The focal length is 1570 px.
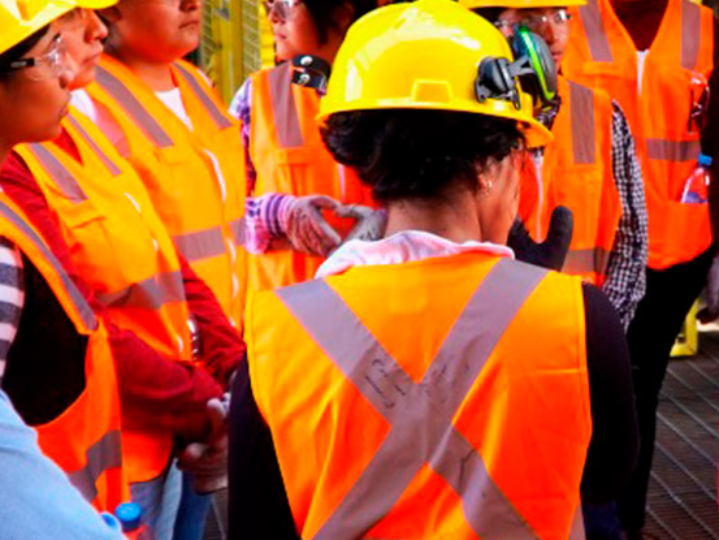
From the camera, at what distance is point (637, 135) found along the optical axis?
4.95m

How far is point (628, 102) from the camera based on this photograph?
4.94m

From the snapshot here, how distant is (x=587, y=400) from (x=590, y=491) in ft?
0.74

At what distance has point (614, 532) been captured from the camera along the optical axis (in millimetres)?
3841

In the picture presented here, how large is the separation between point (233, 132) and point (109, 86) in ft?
1.56

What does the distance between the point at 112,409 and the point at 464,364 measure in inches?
34.1

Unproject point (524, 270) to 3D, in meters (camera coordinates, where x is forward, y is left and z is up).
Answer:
(2.22, -0.23, 0.00)

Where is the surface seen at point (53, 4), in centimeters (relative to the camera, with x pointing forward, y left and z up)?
(269, 51, 44)

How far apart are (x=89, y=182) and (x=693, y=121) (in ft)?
7.98

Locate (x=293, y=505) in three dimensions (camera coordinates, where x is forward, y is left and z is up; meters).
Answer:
(2.26, 0.09, -0.33)

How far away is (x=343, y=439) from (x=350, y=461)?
0.03 m

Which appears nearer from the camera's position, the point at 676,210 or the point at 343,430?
the point at 343,430

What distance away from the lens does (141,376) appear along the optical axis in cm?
310

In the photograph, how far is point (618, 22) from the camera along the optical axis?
493cm

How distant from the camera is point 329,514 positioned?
7.27ft

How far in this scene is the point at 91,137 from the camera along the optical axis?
3.29m

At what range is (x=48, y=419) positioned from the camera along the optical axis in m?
2.62

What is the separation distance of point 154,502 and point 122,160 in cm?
72

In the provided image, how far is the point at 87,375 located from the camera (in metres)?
2.66

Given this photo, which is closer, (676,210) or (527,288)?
(527,288)

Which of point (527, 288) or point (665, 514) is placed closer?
point (527, 288)
